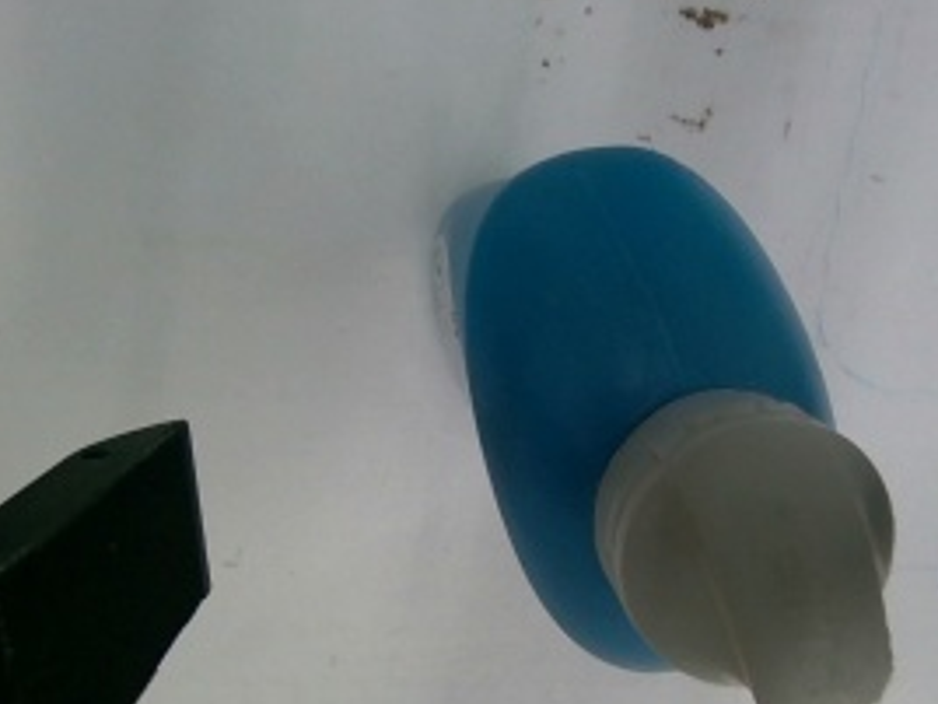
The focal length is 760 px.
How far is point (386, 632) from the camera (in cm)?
28.5
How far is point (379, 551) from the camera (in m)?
0.279
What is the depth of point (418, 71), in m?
0.246
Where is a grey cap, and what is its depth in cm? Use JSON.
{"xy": [754, 562], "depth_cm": 7.6}
